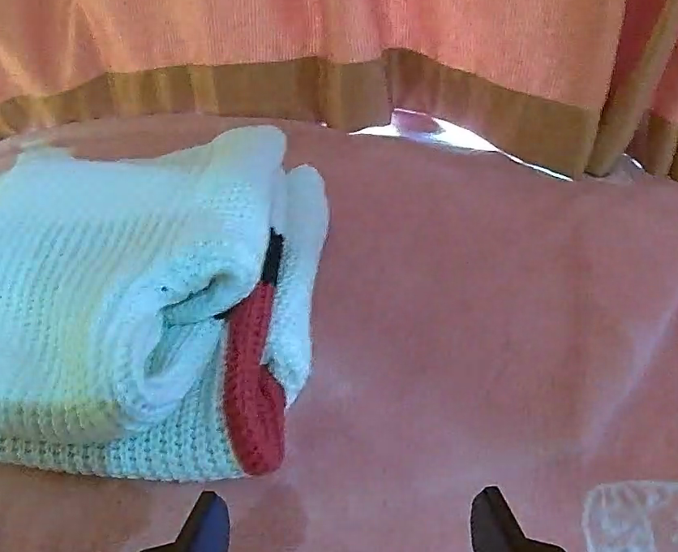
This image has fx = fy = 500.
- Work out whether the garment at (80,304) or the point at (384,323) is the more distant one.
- The point at (384,323)
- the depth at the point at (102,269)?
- About 19.7 centimeters
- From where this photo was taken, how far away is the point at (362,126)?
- About 48.0 centimeters
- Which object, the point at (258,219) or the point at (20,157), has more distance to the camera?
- The point at (20,157)
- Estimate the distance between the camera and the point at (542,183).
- About 41.6 centimeters
